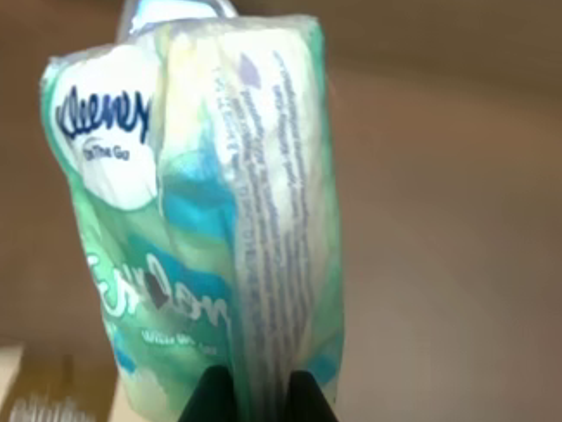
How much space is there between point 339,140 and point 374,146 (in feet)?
0.097

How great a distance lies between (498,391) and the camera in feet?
1.318

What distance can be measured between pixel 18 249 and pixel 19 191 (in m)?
0.053

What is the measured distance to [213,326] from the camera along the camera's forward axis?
95 millimetres

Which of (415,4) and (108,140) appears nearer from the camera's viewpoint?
(108,140)

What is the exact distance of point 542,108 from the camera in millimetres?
459

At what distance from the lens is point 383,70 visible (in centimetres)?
48.4

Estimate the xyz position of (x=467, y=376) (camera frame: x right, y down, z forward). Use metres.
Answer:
(0.134, 0.118, 0.406)

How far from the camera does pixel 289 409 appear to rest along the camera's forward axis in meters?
0.082

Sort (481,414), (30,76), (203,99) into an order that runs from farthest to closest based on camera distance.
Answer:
1. (30,76)
2. (481,414)
3. (203,99)

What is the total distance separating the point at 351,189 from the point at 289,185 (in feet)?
1.244

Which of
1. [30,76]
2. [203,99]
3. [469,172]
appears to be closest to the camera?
[203,99]

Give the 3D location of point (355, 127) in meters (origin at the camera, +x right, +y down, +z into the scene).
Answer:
(0.064, -0.073, 0.485)

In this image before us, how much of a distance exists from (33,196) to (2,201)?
0.026m

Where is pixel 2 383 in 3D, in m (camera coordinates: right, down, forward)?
(-0.188, 0.116, 0.378)

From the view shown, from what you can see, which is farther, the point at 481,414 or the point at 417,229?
the point at 417,229

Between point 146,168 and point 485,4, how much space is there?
1.195 ft

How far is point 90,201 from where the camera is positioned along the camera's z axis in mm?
98

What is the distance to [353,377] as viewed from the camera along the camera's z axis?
407 millimetres

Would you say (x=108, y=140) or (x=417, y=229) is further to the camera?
(x=417, y=229)

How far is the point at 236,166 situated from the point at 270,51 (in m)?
0.020

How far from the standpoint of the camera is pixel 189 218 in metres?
0.086

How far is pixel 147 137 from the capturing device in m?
0.087
